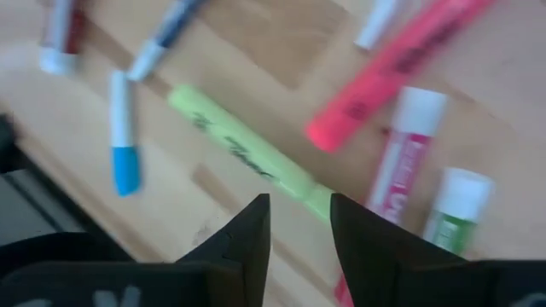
| the pink marker seen at x=421, y=105 lateral displacement from the jaws | 5 centimetres to the right |
| the pink highlighter seen at x=397, y=64 lateral displacement from the jaws | 4 centimetres to the right |
| the pink marker seen at x=421, y=105 vertical offset from gripper line, tool frame | 3 centimetres up |
| forward TCP travel left to the pink marker seen at x=421, y=105 | 2 centimetres |
| Vertical gripper aim correction toward the pink highlighter seen at x=397, y=64 (wrist cam) | Up |
| depth at the pink highlighter seen at x=397, y=64 | 12 centimetres |
